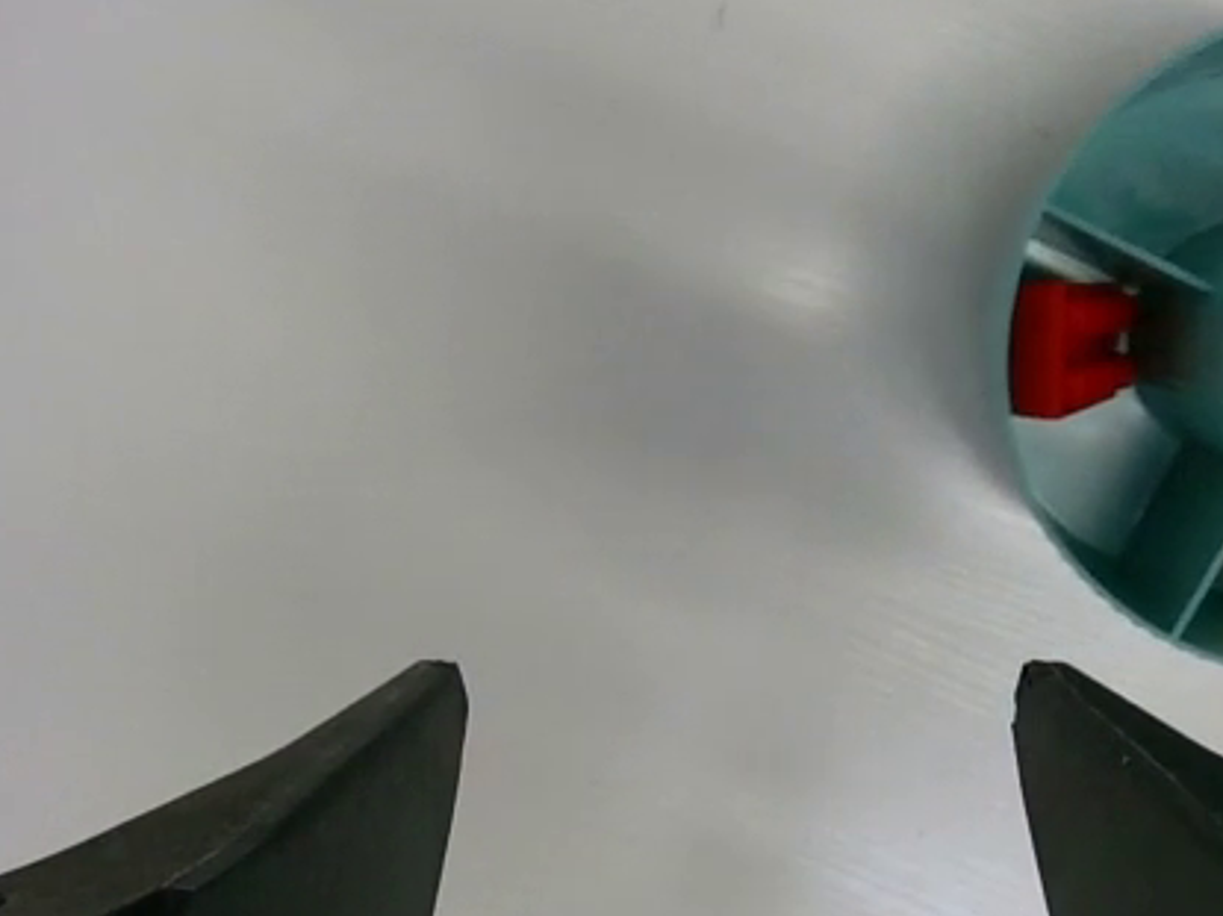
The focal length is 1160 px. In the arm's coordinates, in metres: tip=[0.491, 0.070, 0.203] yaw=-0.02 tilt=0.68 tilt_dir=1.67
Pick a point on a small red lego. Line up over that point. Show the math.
Small red lego: at (1068, 325)
Going straight down, the gripper lands at: (809, 465)
Offset right in the image ≈ 0.064 m
Offset up in the image ≈ 0.044 m
Image right, in the arm's axes = (cos(yaw), sin(yaw)) = (cos(-0.02), sin(-0.02)) = (1.000, -0.020)
Image up, in the arm's axes = (-sin(yaw), cos(yaw)) = (0.020, 1.000)
Move = offset right · image right + offset up · image up = 0.064 · (1.000, -0.020) + 0.044 · (0.020, 1.000) = (0.065, 0.043) m
Goal = tip + move = (0.491, 0.070) + (0.065, 0.043) = (0.556, 0.113) m
Distance to move = √(0.065² + 0.043²) = 0.078 m
Lined up to begin with (within 0.02 m)? 0.078 ≥ 0.02, so no
